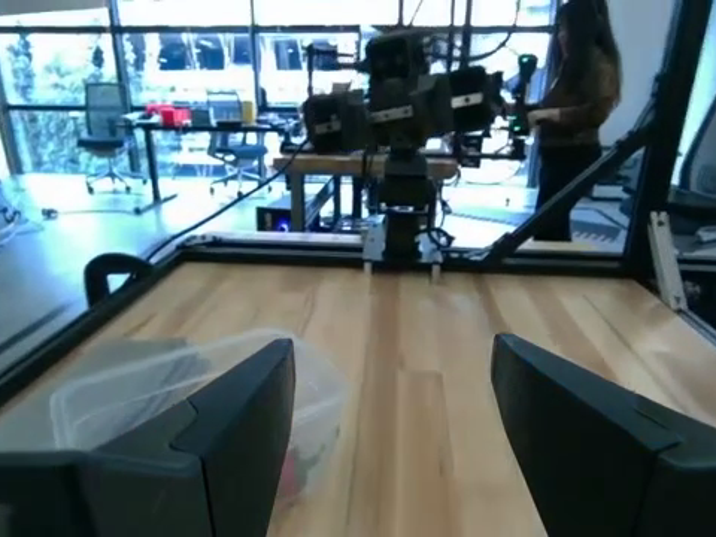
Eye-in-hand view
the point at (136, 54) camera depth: 4.29 m
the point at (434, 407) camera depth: 0.44 m
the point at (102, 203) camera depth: 4.64 m
